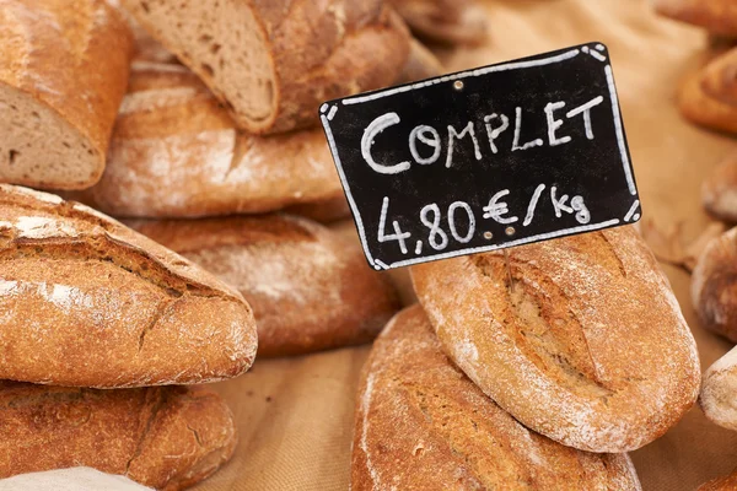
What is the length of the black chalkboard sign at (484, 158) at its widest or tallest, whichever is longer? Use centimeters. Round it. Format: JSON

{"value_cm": 14}

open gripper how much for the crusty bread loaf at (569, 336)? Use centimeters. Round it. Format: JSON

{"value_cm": 11}

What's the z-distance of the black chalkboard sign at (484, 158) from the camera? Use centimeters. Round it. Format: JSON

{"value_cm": 52}

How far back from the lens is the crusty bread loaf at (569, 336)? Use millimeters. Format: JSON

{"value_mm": 546}

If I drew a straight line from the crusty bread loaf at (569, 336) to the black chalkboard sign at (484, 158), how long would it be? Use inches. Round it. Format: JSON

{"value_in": 4}

